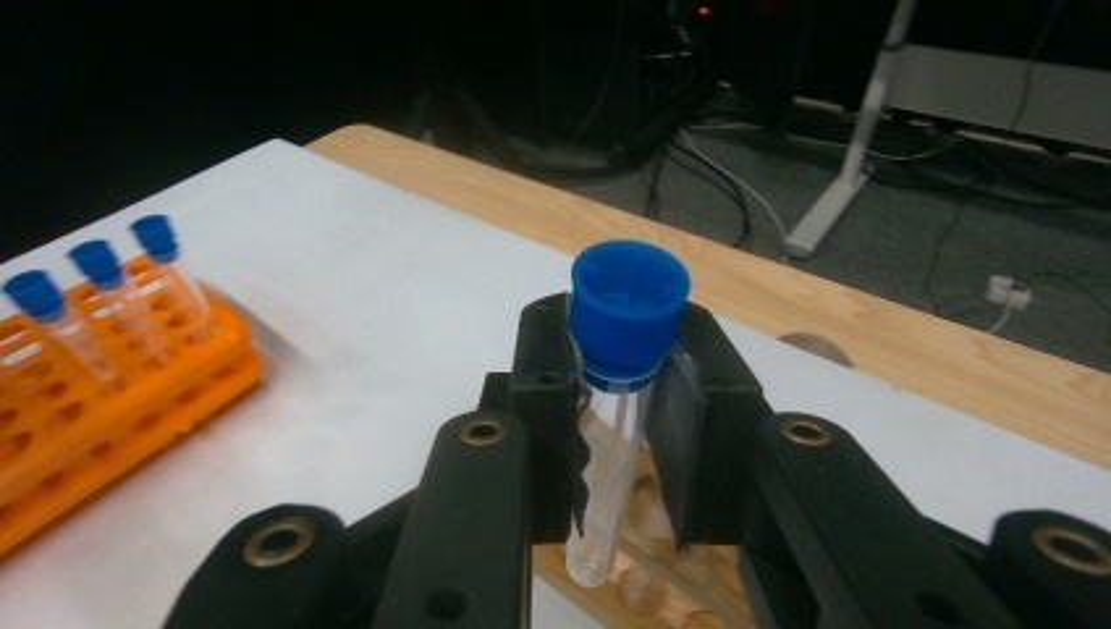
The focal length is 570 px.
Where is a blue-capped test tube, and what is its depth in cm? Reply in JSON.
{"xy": [121, 305], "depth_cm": 26.7}
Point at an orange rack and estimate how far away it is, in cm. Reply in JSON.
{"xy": [82, 431], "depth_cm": 26.4}
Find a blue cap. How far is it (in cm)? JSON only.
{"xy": [95, 255], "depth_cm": 25.1}
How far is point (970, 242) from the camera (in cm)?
140.2
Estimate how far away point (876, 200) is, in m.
1.560
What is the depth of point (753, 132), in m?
1.900
